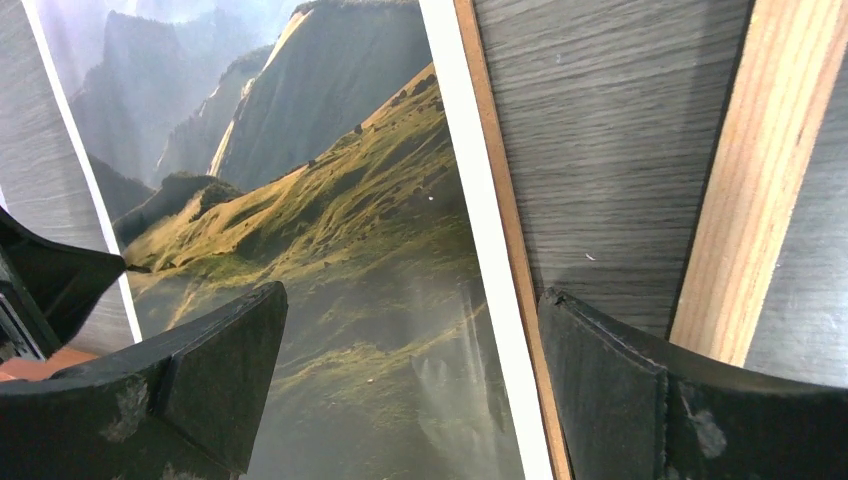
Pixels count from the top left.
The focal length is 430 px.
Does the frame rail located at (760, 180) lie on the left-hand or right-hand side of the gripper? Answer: right
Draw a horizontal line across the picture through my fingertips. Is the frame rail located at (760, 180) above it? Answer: yes
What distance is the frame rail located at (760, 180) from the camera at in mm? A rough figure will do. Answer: 99 millimeters
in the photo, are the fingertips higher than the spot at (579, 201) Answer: no
